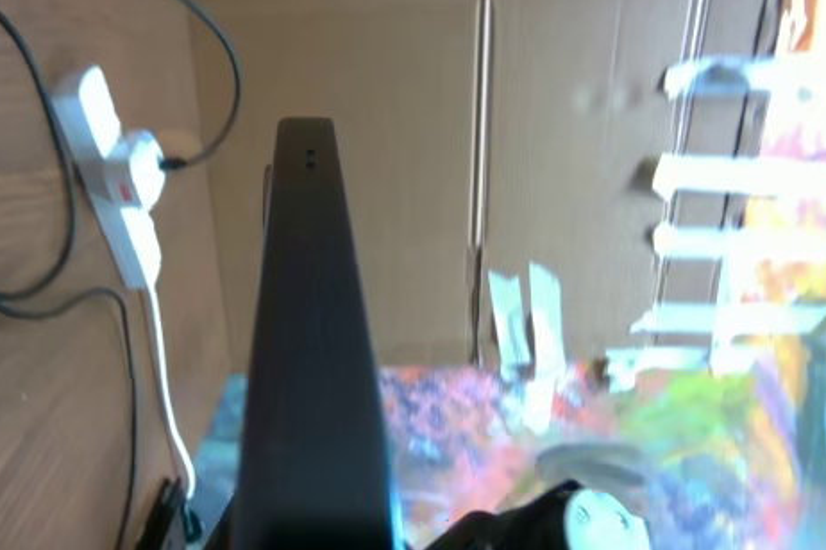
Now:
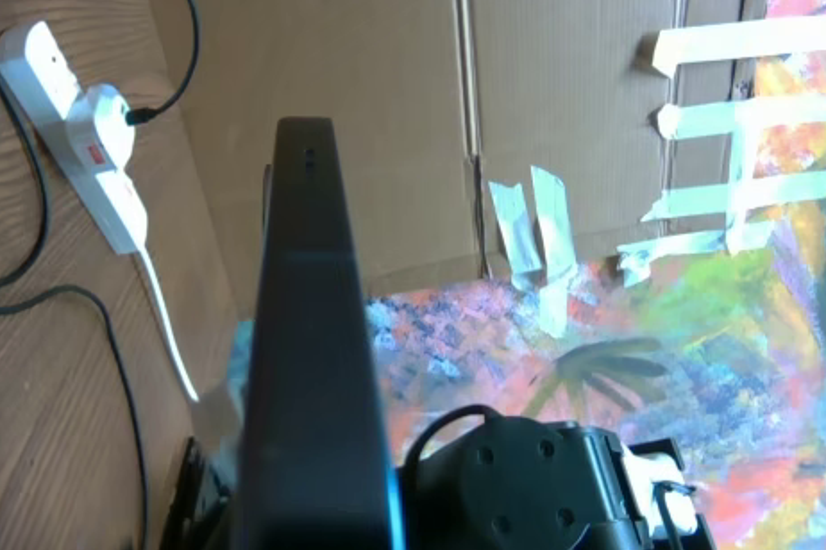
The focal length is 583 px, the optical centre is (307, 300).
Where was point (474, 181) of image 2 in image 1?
[475, 269]
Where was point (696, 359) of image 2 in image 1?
[674, 475]
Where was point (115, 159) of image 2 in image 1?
[142, 199]
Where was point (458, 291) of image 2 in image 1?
[447, 374]
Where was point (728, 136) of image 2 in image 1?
[718, 262]
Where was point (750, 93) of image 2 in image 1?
[740, 225]
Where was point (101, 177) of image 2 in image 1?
[125, 212]
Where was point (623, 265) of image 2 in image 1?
[609, 370]
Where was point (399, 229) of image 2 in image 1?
[398, 305]
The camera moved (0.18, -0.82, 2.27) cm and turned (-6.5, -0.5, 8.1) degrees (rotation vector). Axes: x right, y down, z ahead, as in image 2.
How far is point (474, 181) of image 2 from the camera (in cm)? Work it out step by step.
In image 1: (475, 269)
Lens distortion: small
Without the rotation = (475, 269) rotated by (6.5, 0.5, -8.1) degrees = (472, 178)
Shift in y = 178 - 181 = -3 px, too small to triangulate
Depth by eye ≈ 94.9 cm
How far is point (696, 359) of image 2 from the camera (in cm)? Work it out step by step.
In image 1: (674, 475)
Lens distortion: small
Without the rotation = (674, 475) rotated by (6.5, 0.5, -8.1) degrees = (689, 354)
Shift in x = 689 - 696 = -7 px, too small to triangulate
Depth by eye ≈ 111.7 cm
